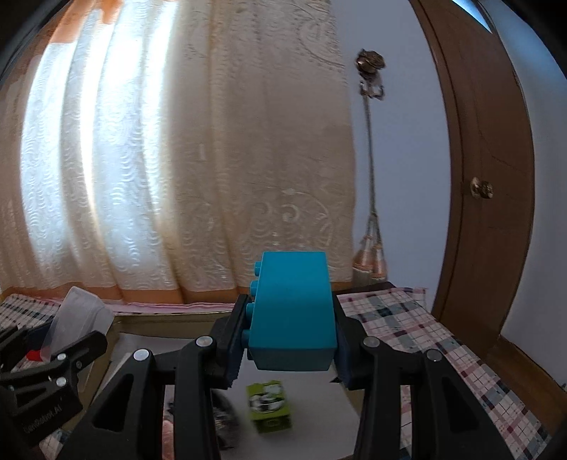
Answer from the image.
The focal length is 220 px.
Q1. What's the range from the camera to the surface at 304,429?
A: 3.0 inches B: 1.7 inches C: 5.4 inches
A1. C: 5.4 inches

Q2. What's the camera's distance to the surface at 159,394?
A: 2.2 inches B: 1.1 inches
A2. A: 2.2 inches

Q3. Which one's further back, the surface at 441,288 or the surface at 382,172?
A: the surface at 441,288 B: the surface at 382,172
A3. A: the surface at 441,288

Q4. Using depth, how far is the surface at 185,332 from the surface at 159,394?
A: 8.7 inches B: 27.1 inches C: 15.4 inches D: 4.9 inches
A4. A: 8.7 inches

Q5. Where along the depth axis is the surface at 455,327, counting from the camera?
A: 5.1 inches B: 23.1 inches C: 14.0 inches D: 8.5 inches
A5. B: 23.1 inches

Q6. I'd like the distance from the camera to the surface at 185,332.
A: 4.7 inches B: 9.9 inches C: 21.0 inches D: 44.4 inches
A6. B: 9.9 inches

